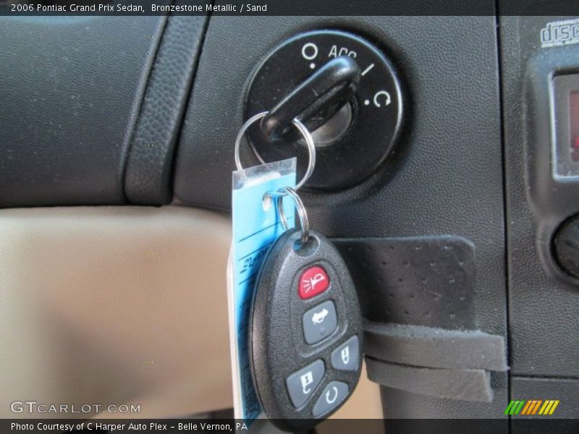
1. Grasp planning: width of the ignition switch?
5.7 cm.
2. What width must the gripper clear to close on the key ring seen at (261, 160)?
2.8 cm.
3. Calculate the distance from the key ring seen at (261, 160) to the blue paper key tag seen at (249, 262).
4.4 cm.
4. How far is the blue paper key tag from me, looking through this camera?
28.9 cm.
